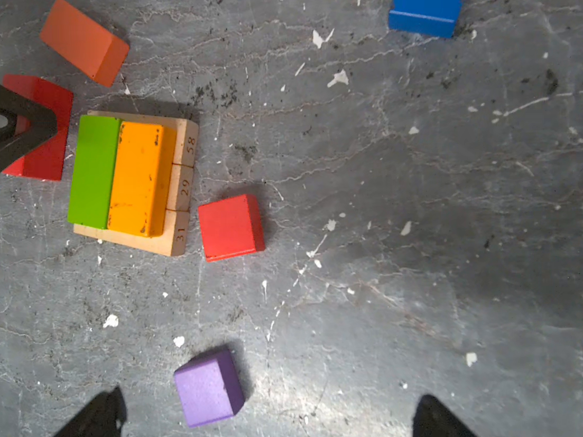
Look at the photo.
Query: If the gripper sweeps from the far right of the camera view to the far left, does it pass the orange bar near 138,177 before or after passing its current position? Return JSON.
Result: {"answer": "after"}
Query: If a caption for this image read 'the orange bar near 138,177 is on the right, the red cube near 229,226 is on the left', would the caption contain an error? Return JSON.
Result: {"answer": "yes"}
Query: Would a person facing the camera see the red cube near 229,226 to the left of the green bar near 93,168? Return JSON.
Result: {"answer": "yes"}
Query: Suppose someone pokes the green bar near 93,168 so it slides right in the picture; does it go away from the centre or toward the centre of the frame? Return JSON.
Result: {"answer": "toward the centre"}
